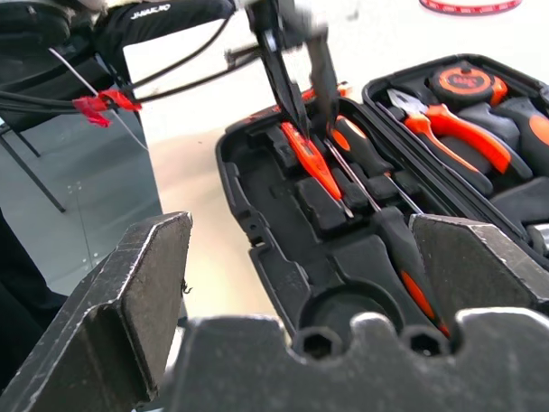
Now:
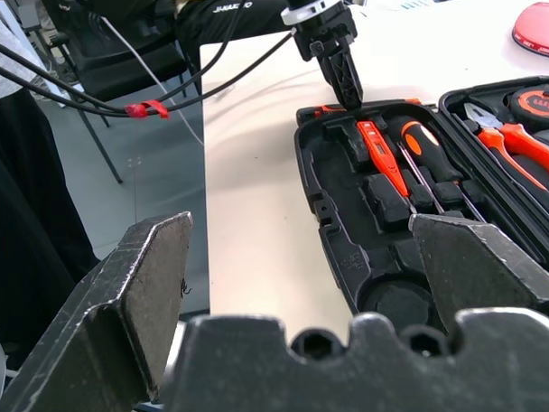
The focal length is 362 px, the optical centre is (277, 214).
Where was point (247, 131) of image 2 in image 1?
[172, 147]
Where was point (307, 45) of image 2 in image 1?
moved
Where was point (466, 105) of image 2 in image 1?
[389, 91]
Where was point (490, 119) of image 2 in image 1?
[415, 104]
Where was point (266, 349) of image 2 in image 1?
on the gripper
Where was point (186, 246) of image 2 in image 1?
on the gripper
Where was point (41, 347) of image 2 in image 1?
on the gripper
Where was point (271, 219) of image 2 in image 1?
[205, 241]
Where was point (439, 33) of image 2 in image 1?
[357, 20]
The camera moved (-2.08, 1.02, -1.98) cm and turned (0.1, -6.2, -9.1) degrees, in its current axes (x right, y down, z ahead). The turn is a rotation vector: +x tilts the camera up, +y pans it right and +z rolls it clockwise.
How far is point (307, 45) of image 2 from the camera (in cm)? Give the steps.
Match in image 1: it moved, so can't triangulate
Estimated depth ≈ 31.0 cm
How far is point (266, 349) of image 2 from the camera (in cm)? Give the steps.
Match in image 1: it moves with the camera, so can't triangulate
Estimated depth ≈ 5.0 cm
